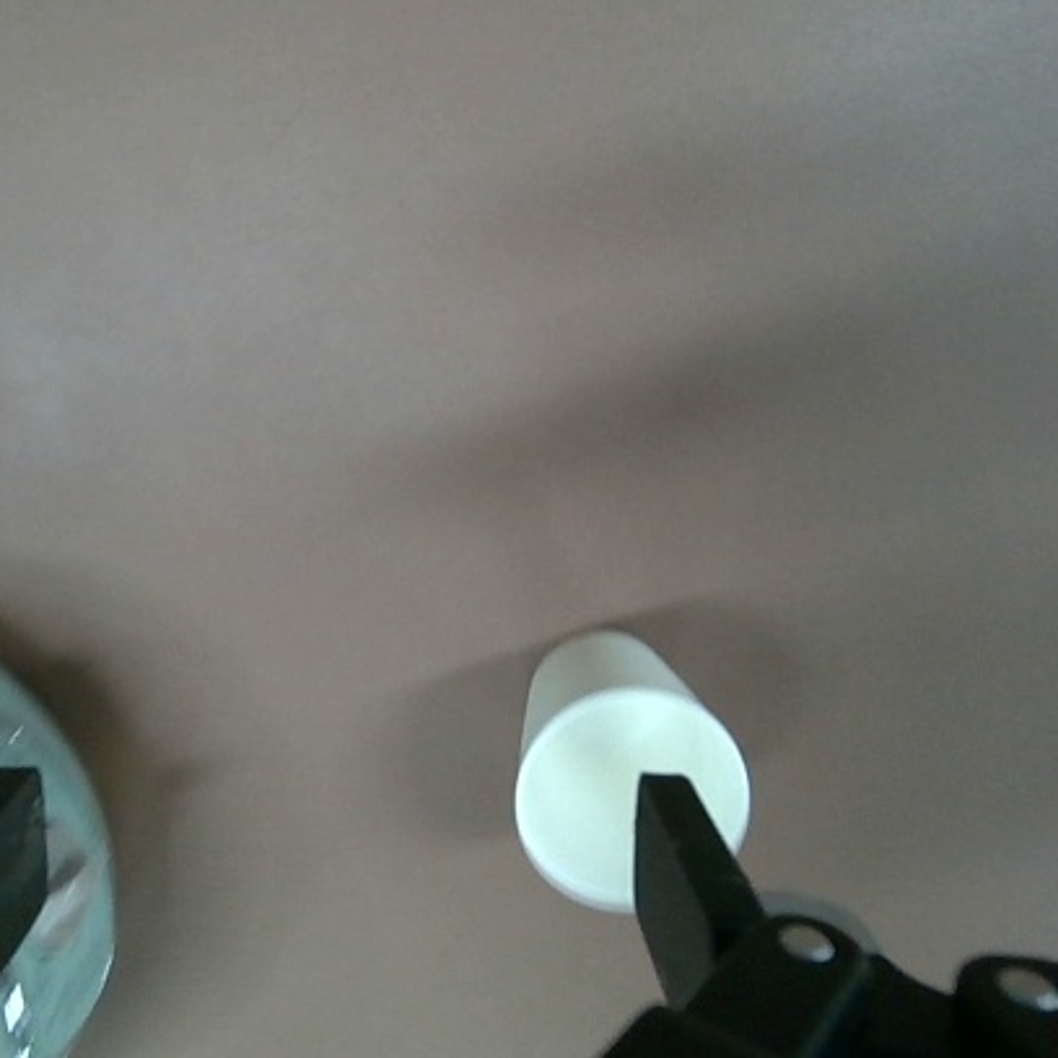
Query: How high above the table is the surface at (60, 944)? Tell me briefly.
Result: It's 8.7 centimeters up.
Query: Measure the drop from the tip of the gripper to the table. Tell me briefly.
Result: I'd estimate 23.9 centimeters.
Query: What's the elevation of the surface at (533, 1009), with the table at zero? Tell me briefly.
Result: Its height is 0.0 centimeters.
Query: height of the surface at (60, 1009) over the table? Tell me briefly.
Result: It's 9.0 centimeters up.
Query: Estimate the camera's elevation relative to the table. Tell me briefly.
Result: It's 38.8 centimeters up.
